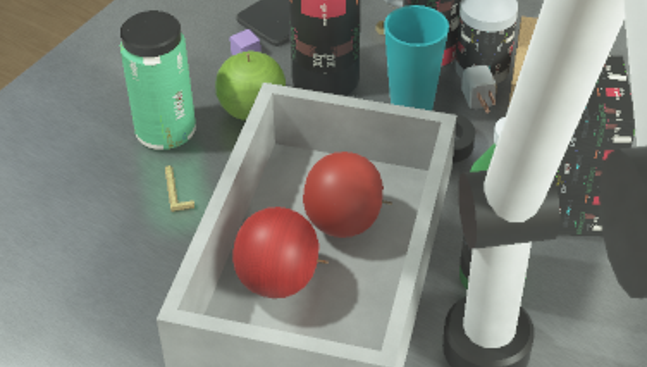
Guess how far the charger @ (479, 87) is from the lens. Report lengths in cm. Number only. 117.5
Guess how far the jar @ (157, 80) is from the lens. Report lengths in cm. Number only. 108.7
Guess how far pixel (210, 111) is from the lens. Report lengths in cm. Number only. 120.4
Guess how far pixel (210, 309) is from the lens. Report lengths in cm. Number only. 102.2
Guess how far the bottle @ (487, 24) is from the lens. Report lengths in cm. Number only. 116.3
